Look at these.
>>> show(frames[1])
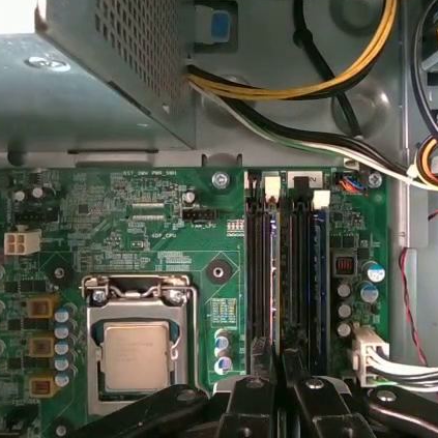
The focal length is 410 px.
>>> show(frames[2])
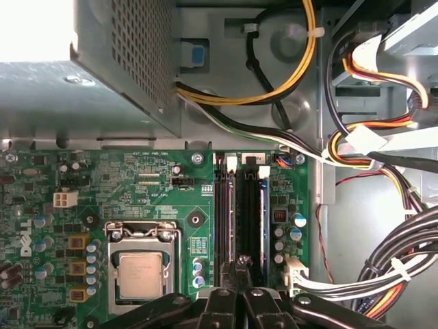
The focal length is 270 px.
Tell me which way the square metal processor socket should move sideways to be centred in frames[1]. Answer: right
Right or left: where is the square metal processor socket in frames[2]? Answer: left
